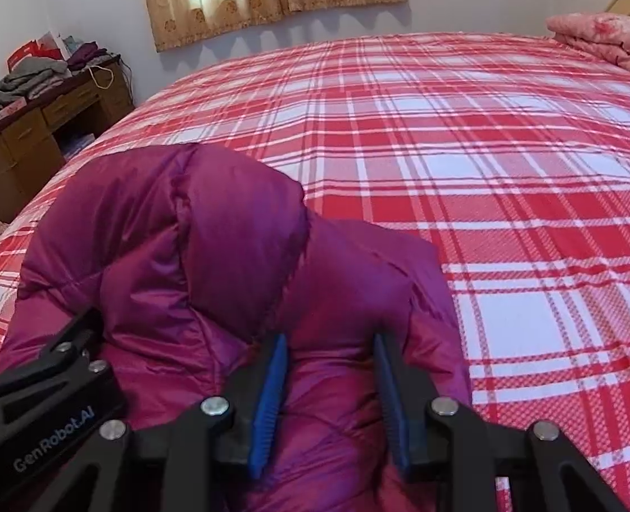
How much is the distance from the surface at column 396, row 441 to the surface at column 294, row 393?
roughly 41mm
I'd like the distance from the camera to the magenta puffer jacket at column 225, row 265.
roughly 114mm
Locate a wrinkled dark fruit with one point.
not visible
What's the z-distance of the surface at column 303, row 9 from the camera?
roughly 1396mm
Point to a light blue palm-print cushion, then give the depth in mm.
light blue palm-print cushion not found
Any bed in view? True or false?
true
